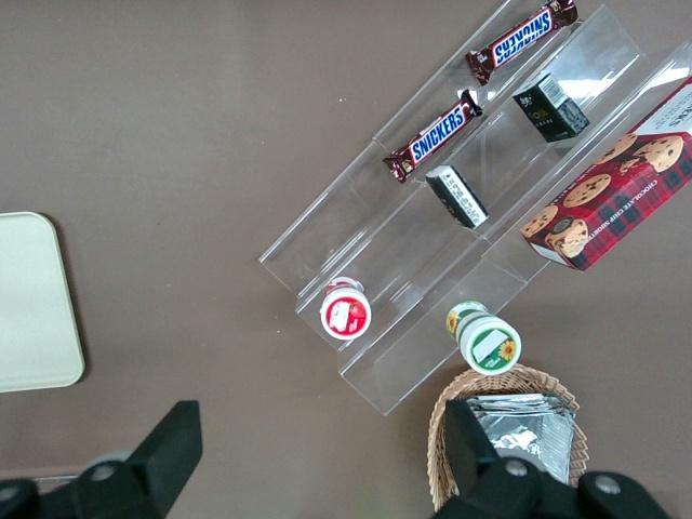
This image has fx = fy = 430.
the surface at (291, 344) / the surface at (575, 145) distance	448 millimetres
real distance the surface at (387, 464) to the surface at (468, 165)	463 millimetres
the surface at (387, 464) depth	662 millimetres
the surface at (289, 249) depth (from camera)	604 millimetres
